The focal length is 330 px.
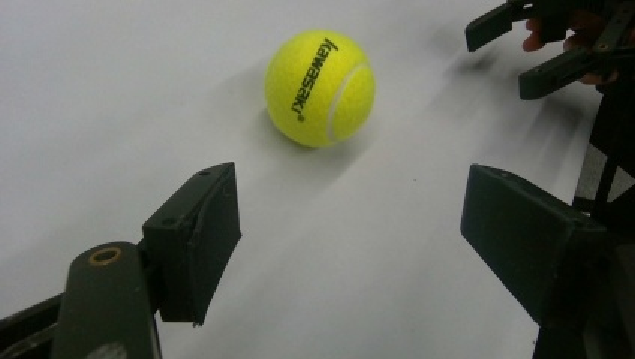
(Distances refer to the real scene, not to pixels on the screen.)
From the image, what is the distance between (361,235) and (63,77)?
20.2 cm

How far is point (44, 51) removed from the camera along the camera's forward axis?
19.7 centimetres

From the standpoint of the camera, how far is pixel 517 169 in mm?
261

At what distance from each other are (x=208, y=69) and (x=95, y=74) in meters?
0.068

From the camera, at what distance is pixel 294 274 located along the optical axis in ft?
0.571

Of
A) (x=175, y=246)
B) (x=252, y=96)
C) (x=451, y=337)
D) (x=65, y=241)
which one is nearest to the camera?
(x=175, y=246)

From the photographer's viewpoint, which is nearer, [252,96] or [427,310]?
[427,310]

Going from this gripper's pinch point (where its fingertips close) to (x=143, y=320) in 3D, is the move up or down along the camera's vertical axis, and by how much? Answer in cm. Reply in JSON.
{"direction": "down", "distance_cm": 1.9}

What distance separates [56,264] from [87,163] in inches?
2.10

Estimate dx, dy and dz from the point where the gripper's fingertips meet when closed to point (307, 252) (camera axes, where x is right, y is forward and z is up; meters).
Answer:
(-0.015, 0.070, -0.038)

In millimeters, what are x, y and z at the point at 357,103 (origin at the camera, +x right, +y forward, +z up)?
(21, 174, 41)

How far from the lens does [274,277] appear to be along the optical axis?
17.1cm

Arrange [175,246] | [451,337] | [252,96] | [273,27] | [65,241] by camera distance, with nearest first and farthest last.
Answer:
[175,246] → [65,241] → [451,337] → [252,96] → [273,27]

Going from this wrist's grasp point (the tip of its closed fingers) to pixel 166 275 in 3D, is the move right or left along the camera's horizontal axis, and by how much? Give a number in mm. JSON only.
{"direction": "left", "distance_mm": 41}

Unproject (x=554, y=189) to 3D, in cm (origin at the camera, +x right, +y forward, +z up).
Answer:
(19.3, 26.2, -0.8)

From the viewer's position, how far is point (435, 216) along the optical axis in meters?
0.217

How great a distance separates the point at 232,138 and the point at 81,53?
11.0cm

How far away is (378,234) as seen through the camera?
0.653ft

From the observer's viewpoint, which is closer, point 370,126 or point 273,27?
point 370,126

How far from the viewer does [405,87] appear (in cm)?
27.1

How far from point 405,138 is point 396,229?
0.075 meters

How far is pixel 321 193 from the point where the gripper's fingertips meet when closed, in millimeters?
91

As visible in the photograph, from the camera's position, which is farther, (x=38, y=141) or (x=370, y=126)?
(x=370, y=126)

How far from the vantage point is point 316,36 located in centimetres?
17.1

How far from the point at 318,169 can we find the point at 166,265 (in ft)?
0.484

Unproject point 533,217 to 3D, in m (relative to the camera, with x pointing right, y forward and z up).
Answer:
(0.050, 0.075, -0.009)

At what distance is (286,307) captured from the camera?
165 mm
